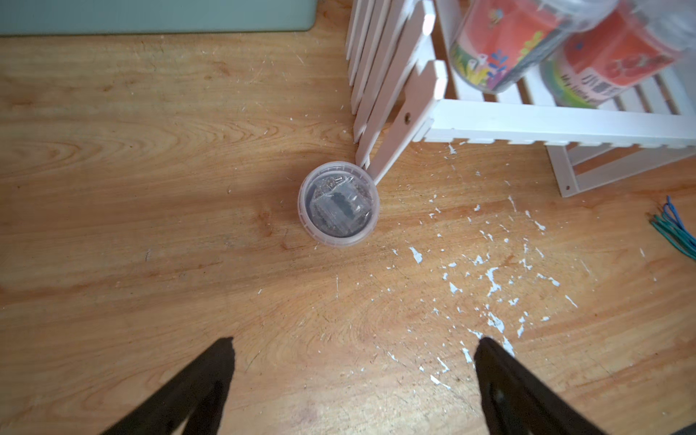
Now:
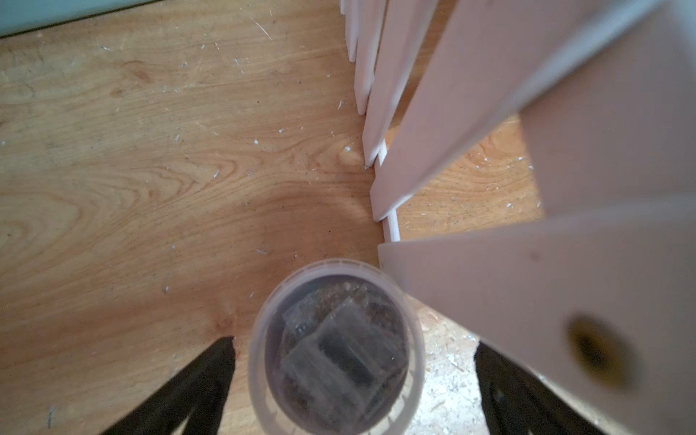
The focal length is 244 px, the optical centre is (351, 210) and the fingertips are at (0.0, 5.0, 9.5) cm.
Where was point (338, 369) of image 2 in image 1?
[339, 209]
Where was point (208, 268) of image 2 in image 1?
[256, 183]
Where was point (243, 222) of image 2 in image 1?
[279, 161]
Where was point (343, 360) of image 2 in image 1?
[342, 205]
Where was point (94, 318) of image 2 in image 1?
[182, 201]
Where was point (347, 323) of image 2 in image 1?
[345, 190]
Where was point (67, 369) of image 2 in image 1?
[161, 228]
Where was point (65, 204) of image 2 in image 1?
[169, 134]
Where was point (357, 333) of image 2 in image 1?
[349, 195]
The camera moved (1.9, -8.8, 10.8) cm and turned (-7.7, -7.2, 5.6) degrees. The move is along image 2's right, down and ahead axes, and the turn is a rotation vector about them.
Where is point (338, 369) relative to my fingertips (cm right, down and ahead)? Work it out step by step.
In image 1: (339, 209)
Lens distortion: small
Without the rotation = (339, 209) rotated by (7.7, 7.2, -5.6) degrees = (368, 176)
Parallax in y = 176 - 369 = -193 px
Pixels from centre = 176 - 210 = -34 px
Depth = (focal length × move down - pixels from centre × move ahead) / parallax = (244 × (-8.8) - (-34) × 10.8) / (-193) = (-2147.2 - (-367.2)) / (-193) = -1780 / (-193) = 9.2 cm
Right of the camera ≈ -0.5 cm
Down from the camera ≈ 5.6 cm
From the fingertips = (right, down, depth) - fingertips = (-0.5, 5.6, 9.2) - (0.0, 5.0, 9.5) = (-0.5, 0.6, -0.3) cm
Is that point where the fingertips would close? yes
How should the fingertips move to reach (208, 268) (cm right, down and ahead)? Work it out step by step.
In image 1: (256, 183)
Lens distortion: small
Without the rotation = (256, 183) rotated by (7.7, 7.2, -5.6) degrees = (285, 159)
Parallax in y = 159 - 268 = -109 px
Pixels from centre = 159 - 210 = -51 px
Depth = (focal length × move down - pixels from centre × move ahead) / parallax = (244 × (-8.8) - (-51) × 10.8) / (-109) = (-2147.2 - (-550.8)) / (-109) = -1596.4 / (-109) = 14.6 cm
Right of the camera ≈ -8.6 cm
Down from the camera ≈ 3.3 cm
From the fingertips = (right, down, depth) - fingertips = (-8.6, 3.3, 14.6) - (0.0, 5.0, 9.5) = (-8.6, -1.7, 5.1) cm
Is that point where the fingertips would close? no
